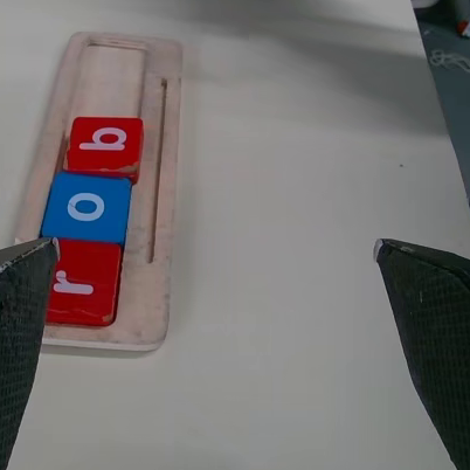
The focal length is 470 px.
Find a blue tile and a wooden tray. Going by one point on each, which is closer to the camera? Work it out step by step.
Blue tile: at (89, 206), depth: about 17.8 cm
Wooden tray: at (112, 75), depth: about 22.3 cm
Compare the depths: 17.8 < 22.3
Closer: blue tile
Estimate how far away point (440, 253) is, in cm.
8.6
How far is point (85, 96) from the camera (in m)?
0.214
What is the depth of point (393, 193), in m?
0.211
